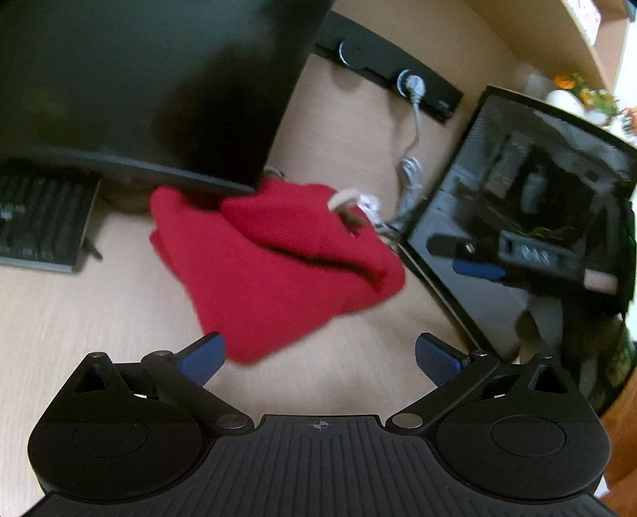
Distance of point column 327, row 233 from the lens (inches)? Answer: The camera is 11.7 in from point column 327, row 233.
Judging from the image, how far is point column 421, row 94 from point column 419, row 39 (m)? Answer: Just about 0.129 m.
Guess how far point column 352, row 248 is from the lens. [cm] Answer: Looks like 31.8 cm.
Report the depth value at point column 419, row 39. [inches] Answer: The depth is 16.6 in.
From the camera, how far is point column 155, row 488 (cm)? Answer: The depth is 3.6 cm.
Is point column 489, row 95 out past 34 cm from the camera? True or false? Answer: True
